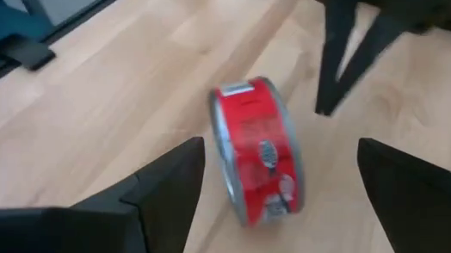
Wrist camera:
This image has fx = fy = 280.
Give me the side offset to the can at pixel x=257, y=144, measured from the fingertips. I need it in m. left: 0.010 metres
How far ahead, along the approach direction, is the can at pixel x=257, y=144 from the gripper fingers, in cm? around 2.0 centimetres
